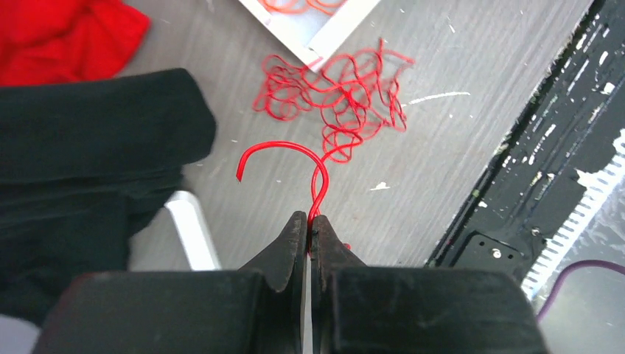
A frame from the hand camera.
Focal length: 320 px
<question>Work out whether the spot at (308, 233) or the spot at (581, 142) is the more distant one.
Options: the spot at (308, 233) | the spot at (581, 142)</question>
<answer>the spot at (581, 142)</answer>
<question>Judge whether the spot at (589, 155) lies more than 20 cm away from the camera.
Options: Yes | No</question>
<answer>Yes</answer>
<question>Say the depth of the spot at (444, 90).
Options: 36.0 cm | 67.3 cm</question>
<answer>36.0 cm</answer>
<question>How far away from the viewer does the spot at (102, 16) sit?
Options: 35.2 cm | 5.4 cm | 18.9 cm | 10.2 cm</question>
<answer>35.2 cm</answer>
